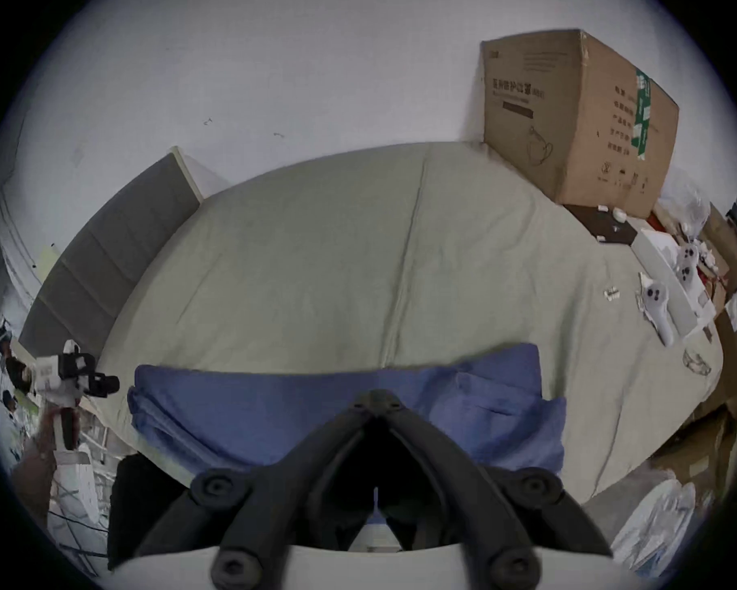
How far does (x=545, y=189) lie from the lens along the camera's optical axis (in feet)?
1.575

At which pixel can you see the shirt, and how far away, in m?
[279, 402], 0.261 m

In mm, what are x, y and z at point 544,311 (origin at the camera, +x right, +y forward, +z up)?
(260, 275, -23)

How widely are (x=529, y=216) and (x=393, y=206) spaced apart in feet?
1.053

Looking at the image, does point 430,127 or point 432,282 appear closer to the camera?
point 432,282

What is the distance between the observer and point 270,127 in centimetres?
80.2

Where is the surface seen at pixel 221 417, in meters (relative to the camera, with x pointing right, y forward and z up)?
(-0.210, 0.253, -0.173)

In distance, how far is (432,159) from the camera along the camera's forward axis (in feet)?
2.237

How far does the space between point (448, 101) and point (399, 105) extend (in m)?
0.212

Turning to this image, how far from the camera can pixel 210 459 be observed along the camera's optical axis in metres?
0.207

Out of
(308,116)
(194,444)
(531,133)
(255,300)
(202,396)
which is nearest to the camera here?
(194,444)

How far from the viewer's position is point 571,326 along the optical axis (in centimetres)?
24.8

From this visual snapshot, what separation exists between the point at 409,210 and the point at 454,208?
0.102 metres

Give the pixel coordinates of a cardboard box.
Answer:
(573,125)

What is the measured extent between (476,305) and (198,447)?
0.456 m

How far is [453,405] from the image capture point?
21.5cm

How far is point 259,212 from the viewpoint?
0.642m

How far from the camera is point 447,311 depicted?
0.309 m

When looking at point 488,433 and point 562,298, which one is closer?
point 488,433
